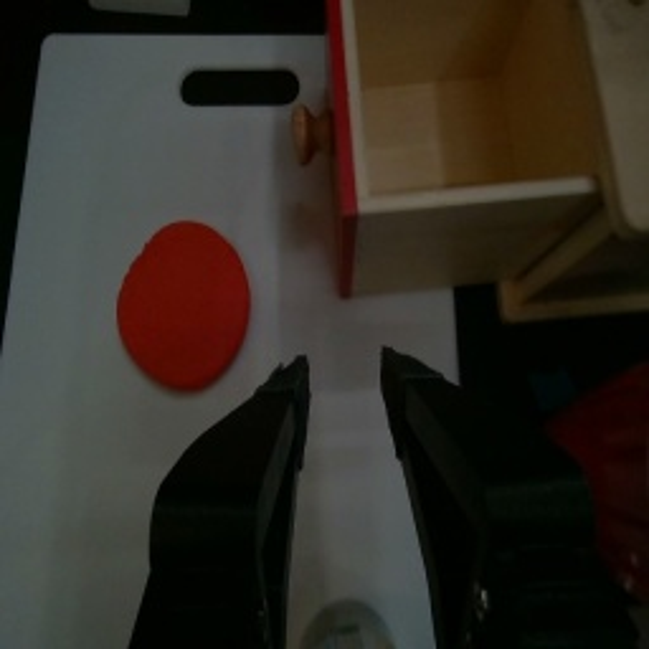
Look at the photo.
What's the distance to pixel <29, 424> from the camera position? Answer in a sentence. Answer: Along the camera's viewing axis, pixel <29, 424> is 20.4 cm out.
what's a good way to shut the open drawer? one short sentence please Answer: push gently on its front panel until it slides all the way in.
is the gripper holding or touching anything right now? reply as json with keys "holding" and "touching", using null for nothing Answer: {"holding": null, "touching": null}
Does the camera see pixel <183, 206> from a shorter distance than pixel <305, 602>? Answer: no
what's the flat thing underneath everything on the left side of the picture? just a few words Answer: a white cutting board
